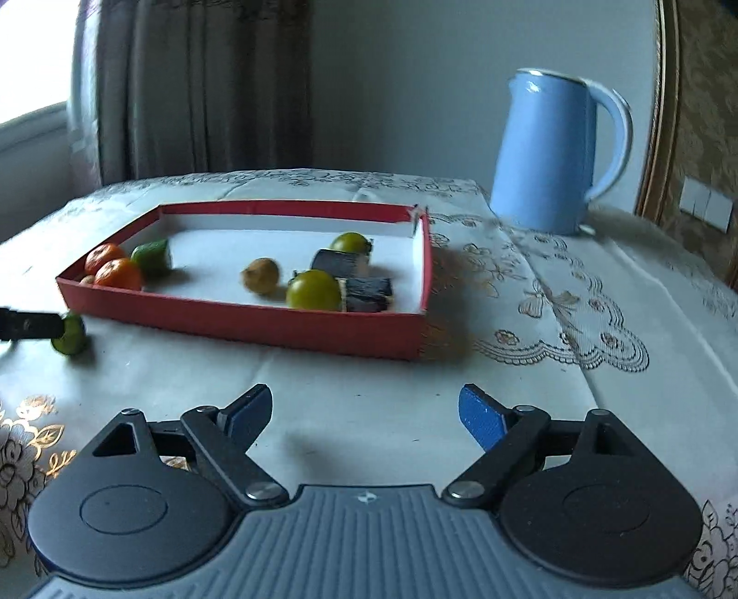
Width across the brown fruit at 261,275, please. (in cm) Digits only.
3.0

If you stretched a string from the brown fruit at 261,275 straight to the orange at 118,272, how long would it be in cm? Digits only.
12.1

